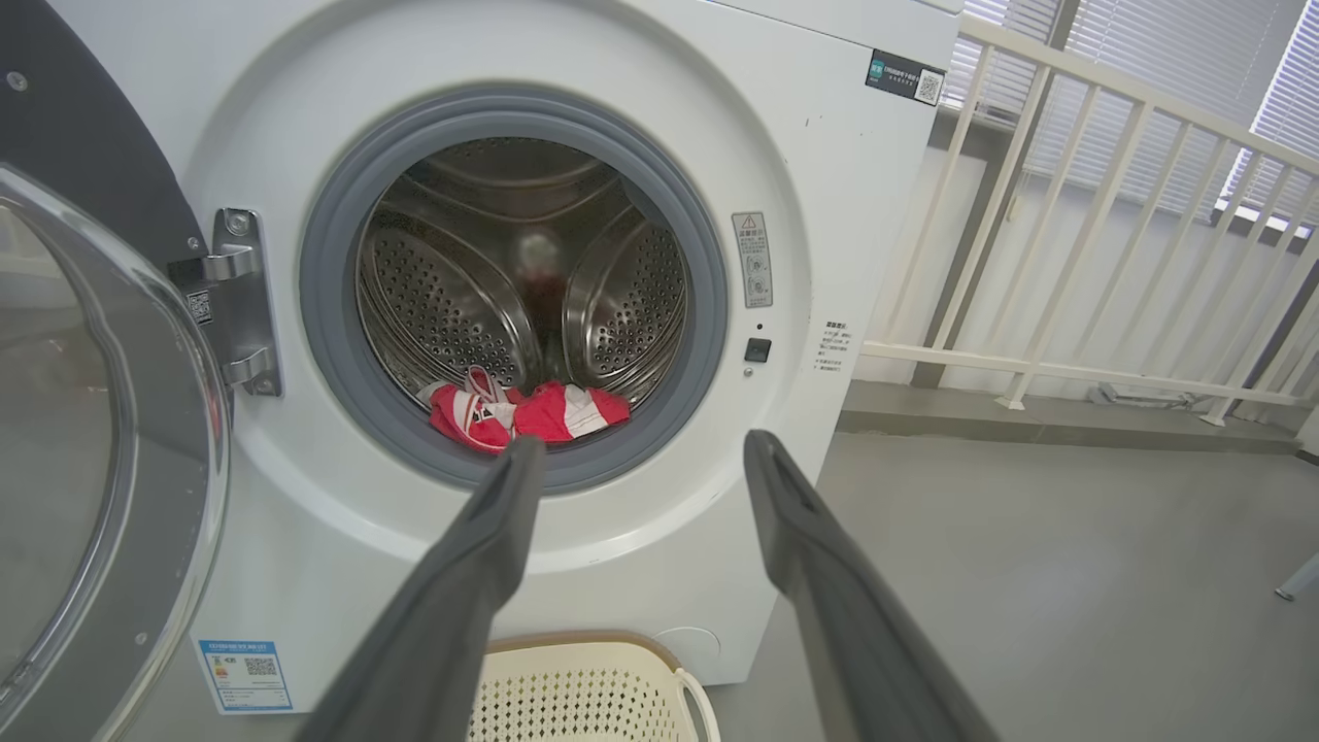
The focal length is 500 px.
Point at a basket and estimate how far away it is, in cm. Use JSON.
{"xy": [574, 686], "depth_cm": 56.4}
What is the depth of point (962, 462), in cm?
148.8
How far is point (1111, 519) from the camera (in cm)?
128.6
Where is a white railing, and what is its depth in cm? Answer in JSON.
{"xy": [1192, 362], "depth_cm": 196.3}
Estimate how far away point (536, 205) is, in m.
0.72
